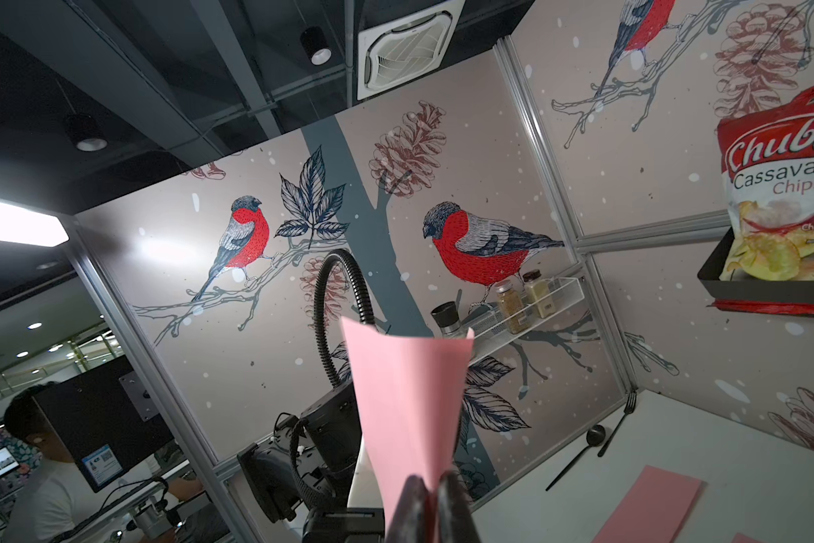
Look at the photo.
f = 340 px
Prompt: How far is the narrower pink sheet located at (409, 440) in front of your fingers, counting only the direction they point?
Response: 0.8 centimeters in the pointing direction.

